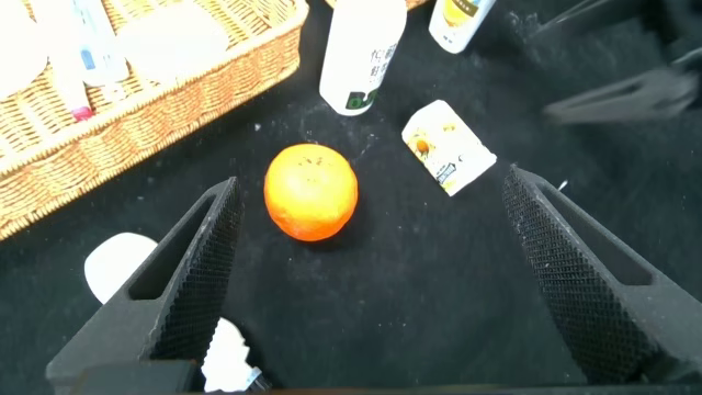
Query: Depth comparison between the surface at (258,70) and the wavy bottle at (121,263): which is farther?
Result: surface at (258,70)
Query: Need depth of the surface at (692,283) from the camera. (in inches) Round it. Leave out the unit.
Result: 14
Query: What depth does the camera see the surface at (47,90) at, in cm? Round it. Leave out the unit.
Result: 30
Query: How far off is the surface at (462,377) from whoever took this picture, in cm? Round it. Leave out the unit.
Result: 28
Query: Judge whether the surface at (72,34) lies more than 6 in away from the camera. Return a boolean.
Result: True
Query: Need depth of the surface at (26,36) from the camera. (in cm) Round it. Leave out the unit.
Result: 31
